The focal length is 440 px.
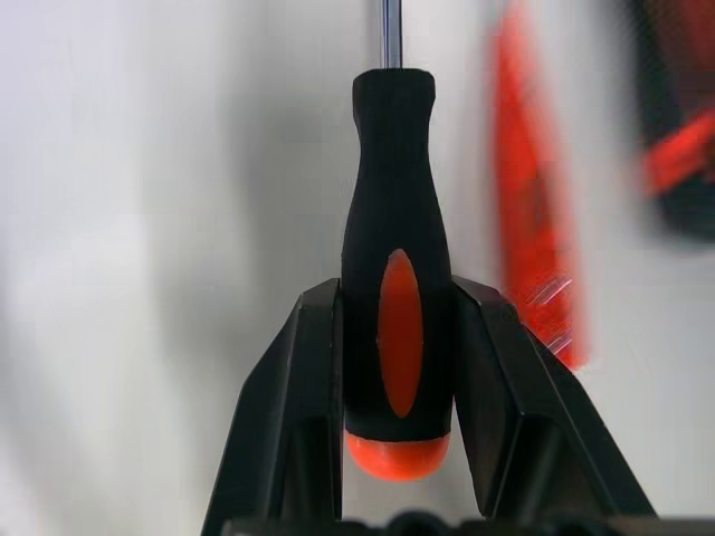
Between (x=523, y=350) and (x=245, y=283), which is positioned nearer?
(x=523, y=350)

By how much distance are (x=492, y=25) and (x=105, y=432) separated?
0.140m

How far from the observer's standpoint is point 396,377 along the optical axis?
0.268ft

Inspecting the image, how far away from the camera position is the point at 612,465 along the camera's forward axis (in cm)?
5.9

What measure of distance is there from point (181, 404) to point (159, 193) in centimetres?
5.1

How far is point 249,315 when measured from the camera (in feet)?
0.336

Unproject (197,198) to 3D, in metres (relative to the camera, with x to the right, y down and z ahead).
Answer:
(-0.038, -0.017, 0.107)

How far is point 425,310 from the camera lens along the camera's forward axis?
3.28 inches

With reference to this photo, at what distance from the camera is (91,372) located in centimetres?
10.2

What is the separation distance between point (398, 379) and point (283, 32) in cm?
8.9

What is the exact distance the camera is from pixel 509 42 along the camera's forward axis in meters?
0.115

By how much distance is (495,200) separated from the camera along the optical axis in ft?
0.358

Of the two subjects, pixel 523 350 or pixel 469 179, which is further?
pixel 469 179

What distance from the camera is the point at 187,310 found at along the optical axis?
0.344 ft

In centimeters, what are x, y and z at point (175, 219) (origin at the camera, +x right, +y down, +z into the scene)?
(-4.3, -1.2, 10.6)

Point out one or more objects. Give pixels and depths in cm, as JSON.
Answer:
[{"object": "screwdriver", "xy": [396, 257], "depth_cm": 8.5}]

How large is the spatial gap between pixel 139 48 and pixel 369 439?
0.107m
